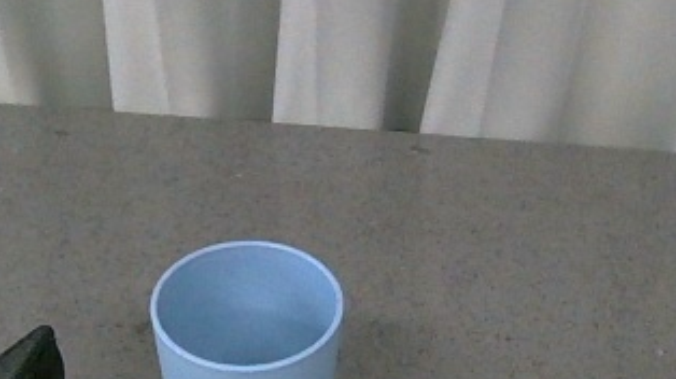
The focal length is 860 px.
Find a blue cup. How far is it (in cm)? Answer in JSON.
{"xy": [244, 311], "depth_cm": 40.1}
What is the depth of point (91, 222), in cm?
57.3
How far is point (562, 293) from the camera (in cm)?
52.4
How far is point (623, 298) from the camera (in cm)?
52.2
